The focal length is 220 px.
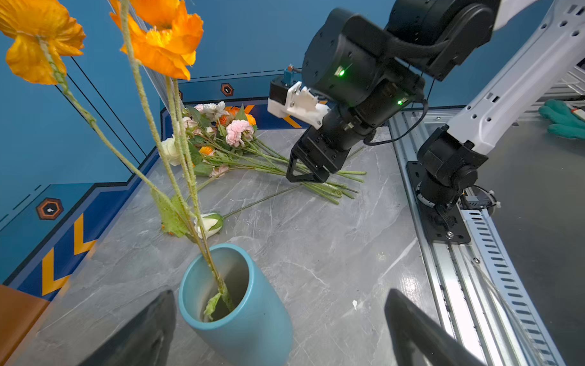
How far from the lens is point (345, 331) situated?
1.136 ft

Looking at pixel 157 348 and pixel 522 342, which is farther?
pixel 522 342

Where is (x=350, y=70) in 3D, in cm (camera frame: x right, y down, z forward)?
(5.3, -9.8, 20.2)

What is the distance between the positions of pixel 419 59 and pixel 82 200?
2.311 feet

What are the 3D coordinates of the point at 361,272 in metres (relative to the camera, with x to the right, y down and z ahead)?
(0.122, 0.151, 0.398)

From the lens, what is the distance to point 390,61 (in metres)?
0.219

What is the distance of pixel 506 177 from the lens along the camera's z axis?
0.497 m

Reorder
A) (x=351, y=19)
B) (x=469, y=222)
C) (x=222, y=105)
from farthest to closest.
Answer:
(x=222, y=105)
(x=469, y=222)
(x=351, y=19)

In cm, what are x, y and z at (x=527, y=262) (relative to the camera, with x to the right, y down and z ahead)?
(39.2, 12.4, 38.7)

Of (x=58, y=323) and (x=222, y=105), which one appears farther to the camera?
(x=222, y=105)

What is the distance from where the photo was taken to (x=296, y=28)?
1.845 ft

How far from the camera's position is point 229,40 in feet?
1.975

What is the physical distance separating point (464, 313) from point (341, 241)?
0.207 metres

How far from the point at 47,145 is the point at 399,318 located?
66.5cm

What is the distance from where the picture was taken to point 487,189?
0.481 metres

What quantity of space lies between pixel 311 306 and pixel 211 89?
67.7 cm

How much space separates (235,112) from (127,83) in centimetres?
31.5

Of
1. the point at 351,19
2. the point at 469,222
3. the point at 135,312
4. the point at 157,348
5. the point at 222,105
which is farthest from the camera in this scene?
the point at 222,105

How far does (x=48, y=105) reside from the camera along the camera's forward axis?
42.2cm

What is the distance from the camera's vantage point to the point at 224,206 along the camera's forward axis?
527 mm

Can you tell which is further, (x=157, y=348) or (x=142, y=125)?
(x=142, y=125)

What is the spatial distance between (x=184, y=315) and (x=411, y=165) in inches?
21.09

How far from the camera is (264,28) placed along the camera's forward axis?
0.570 m
